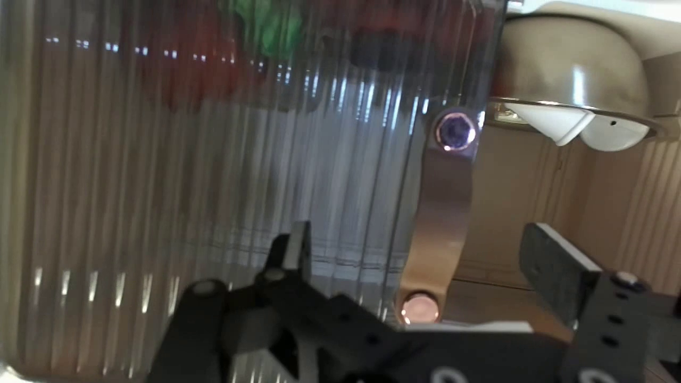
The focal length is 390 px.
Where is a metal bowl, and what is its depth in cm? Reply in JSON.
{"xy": [569, 64], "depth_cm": 26.9}
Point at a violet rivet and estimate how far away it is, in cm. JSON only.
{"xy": [456, 131], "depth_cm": 15.4}
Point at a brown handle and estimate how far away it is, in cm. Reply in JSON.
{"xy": [441, 213], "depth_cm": 15.8}
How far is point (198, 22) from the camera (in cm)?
15.7
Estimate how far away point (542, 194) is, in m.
0.45
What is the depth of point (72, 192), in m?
0.17
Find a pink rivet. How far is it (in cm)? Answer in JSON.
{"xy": [420, 308], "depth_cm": 16.5}
